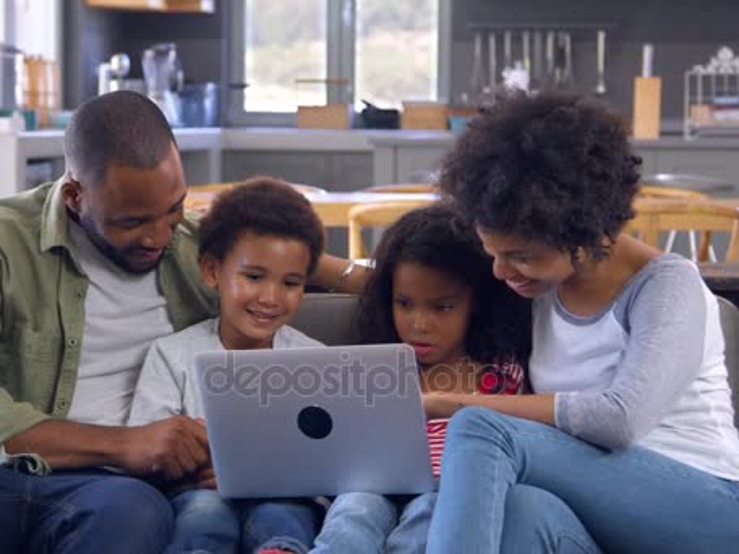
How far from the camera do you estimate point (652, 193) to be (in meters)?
5.00

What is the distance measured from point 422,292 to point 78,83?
4911mm

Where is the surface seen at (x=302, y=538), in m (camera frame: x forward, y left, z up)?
(1.87, 0.09, -0.33)

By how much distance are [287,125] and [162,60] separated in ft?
3.21

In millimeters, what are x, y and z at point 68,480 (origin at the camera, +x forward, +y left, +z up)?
(1933, 398, -270)

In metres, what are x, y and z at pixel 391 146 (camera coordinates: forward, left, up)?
(6.15, -0.09, 0.55)

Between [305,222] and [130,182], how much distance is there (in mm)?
286

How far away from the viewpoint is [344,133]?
724 centimetres

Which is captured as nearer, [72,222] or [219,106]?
[72,222]

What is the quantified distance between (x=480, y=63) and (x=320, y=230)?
5.69 metres

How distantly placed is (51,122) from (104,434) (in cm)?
409

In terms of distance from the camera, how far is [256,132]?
7435 mm

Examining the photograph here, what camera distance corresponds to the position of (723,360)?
6.72ft

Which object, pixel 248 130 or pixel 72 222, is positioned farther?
pixel 248 130

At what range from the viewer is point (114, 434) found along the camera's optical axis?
77.8 inches

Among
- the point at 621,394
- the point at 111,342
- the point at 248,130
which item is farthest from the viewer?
the point at 248,130

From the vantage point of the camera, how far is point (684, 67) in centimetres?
768

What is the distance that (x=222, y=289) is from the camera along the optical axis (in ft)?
7.15

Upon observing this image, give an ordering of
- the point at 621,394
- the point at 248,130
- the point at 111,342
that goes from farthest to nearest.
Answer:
the point at 248,130, the point at 111,342, the point at 621,394

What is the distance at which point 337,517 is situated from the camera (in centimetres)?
185

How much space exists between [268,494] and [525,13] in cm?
605

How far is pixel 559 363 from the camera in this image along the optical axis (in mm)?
2021

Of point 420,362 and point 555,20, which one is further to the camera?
point 555,20
